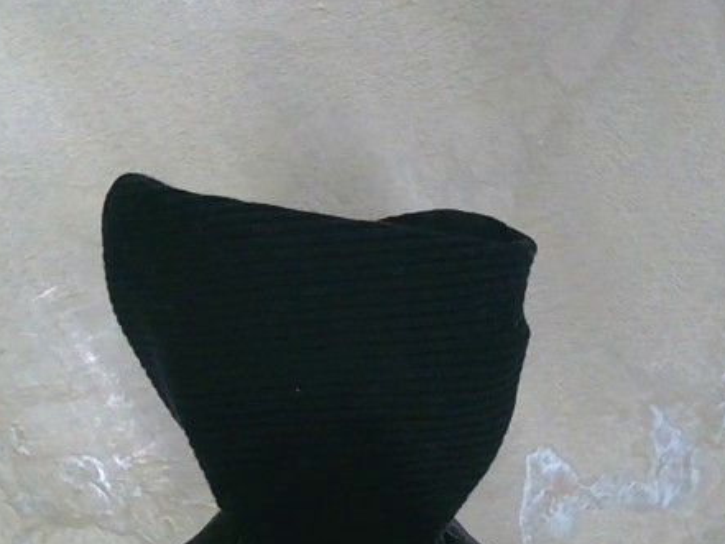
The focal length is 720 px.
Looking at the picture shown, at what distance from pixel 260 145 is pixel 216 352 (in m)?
0.108

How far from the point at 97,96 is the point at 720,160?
0.576ft

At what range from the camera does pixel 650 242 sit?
209 mm

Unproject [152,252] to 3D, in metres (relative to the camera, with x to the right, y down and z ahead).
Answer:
(-0.031, -0.003, 0.103)

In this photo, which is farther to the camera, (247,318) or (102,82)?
(102,82)

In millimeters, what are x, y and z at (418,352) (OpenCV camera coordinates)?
(8, 11, 100)

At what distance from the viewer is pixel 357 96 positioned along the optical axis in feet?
0.651

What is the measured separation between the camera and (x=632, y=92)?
0.672 ft

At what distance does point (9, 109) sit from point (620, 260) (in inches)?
6.88

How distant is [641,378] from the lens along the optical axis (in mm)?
213

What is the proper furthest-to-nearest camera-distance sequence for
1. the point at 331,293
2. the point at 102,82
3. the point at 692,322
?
the point at 692,322
the point at 102,82
the point at 331,293

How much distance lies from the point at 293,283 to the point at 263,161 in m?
0.106

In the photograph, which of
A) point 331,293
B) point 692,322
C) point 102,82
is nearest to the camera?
point 331,293

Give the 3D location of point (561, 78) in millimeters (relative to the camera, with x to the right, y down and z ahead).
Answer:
(55, -54, 203)

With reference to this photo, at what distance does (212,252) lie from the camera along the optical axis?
0.100 m

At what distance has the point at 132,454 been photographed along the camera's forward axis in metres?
0.202

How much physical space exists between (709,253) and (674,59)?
0.056 metres

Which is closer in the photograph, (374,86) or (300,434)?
(300,434)

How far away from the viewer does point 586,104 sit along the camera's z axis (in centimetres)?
20.4

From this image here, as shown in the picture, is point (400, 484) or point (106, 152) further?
point (106, 152)

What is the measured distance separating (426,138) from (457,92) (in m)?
0.015

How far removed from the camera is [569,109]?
204mm

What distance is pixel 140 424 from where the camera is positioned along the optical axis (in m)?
0.202
